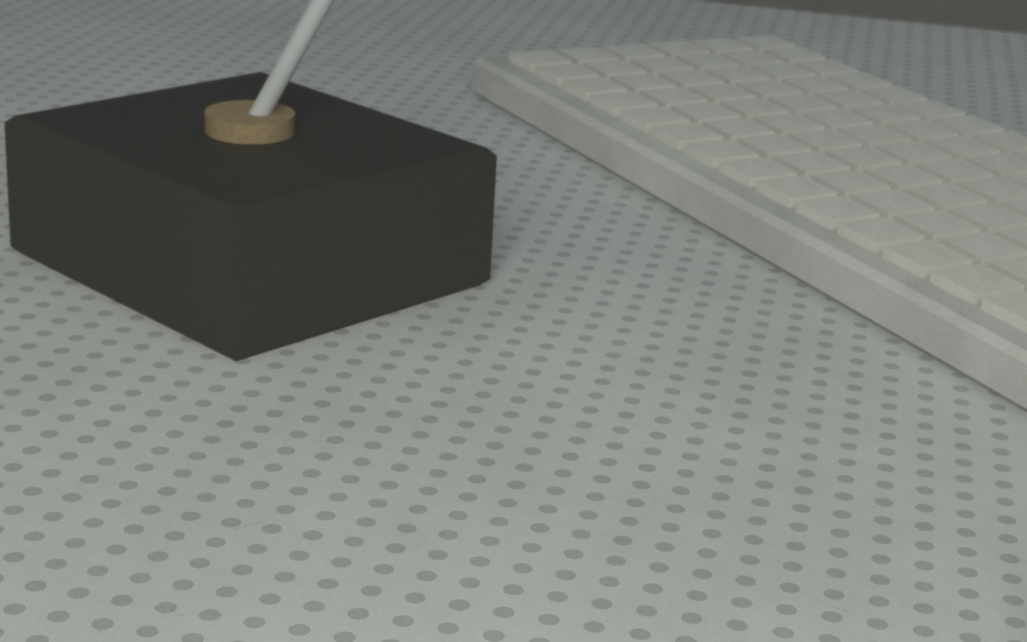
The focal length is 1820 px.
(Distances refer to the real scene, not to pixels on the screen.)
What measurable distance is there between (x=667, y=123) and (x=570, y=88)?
4.8 centimetres

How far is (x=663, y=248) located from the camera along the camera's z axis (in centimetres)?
50.7

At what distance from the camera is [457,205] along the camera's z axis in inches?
17.87

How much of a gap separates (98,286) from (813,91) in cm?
27.0

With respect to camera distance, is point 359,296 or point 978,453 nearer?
point 978,453

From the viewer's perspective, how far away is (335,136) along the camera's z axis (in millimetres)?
459

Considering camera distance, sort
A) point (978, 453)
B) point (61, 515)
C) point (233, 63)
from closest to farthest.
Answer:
point (61, 515)
point (978, 453)
point (233, 63)

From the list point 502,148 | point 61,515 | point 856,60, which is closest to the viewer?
point 61,515

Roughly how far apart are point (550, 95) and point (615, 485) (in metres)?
0.252

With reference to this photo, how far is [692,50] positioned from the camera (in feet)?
2.150

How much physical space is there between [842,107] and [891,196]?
97 mm

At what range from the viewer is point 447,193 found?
1.476 feet

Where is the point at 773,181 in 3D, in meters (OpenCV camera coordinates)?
(0.073, -0.039, 0.514)

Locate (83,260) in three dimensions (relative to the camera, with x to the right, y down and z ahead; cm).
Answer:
(-10.7, -1.5, 45.1)

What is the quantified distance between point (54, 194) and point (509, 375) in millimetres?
126

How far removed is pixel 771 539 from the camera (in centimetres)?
35.4

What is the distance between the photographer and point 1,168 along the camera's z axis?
0.539 m

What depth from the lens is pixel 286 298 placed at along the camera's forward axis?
0.421m

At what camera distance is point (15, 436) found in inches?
14.82

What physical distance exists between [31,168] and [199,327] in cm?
7.2

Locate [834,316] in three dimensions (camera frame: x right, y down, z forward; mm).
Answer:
(82, -1, 466)

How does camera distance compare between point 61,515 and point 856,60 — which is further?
point 856,60

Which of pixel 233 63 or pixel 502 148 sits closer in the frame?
pixel 502 148
